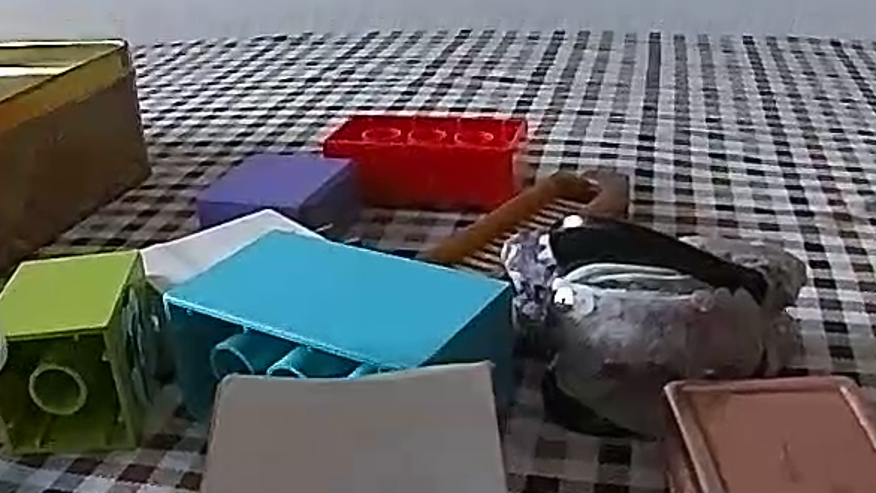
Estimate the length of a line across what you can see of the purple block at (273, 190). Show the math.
True size ≈ 4.6 cm
Endpoints: (207, 187), (358, 195)
Size in pixels = √((358 - 207)² + (195 - 187)²) = 151 px
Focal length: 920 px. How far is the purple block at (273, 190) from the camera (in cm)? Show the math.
Depth = focal length · true size / size in pixels = 920 · 4.6 / 151 = 28.0 cm
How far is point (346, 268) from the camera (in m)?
0.20
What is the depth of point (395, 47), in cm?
49.9
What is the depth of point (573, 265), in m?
0.18
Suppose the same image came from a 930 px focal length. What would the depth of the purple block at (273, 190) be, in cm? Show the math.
Depth = focal length · true size / size in pixels = 930 · 4.6 / 151 = 28.3 cm
